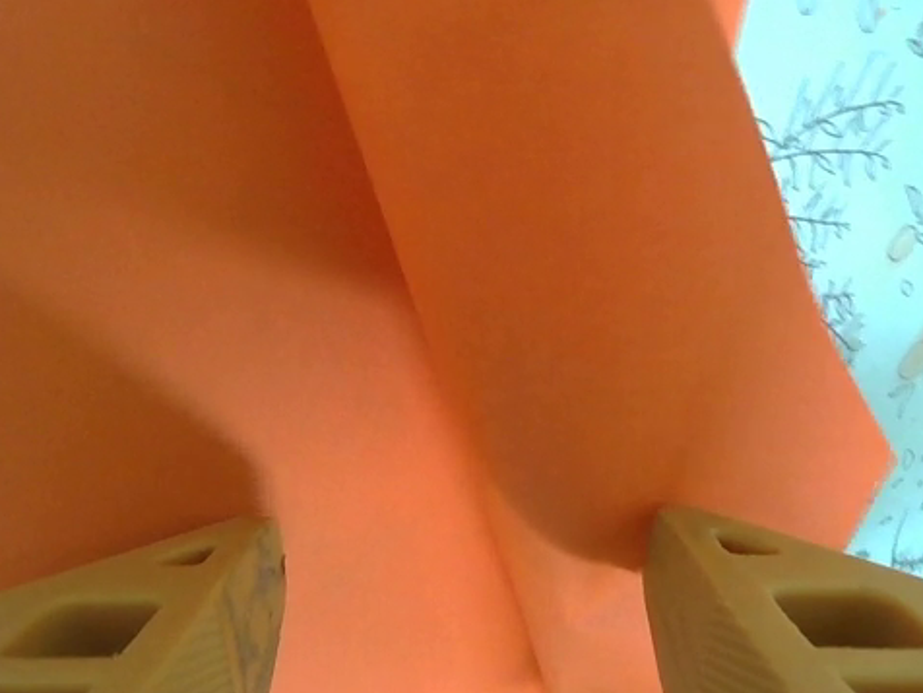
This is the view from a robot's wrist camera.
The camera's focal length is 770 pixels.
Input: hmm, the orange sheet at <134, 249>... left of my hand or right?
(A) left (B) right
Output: (A) left
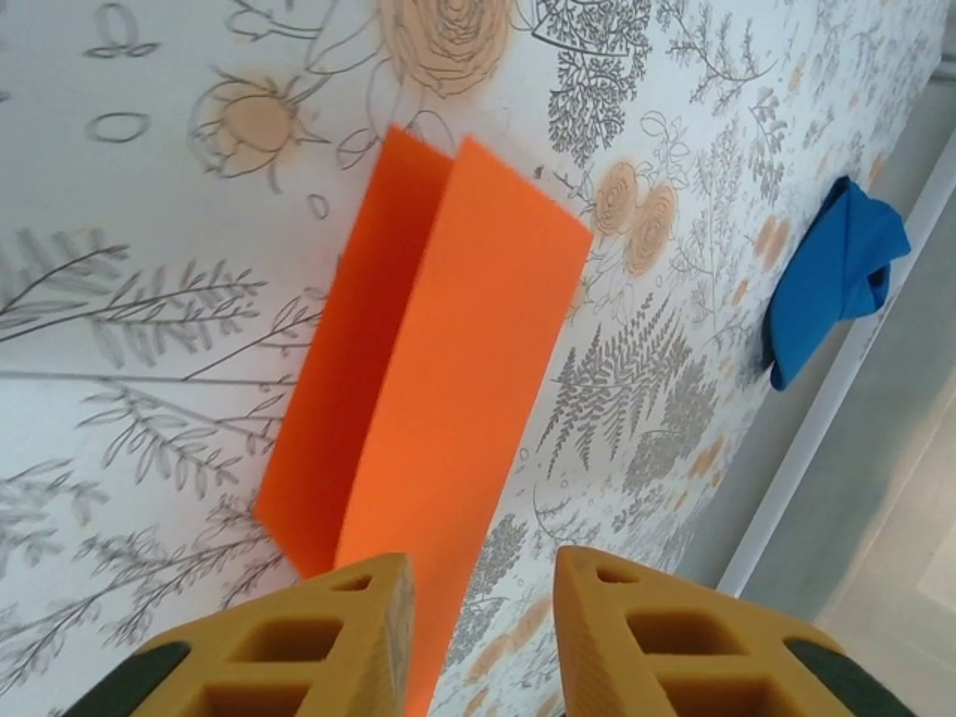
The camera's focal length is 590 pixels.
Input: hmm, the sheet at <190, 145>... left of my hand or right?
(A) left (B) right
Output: (A) left
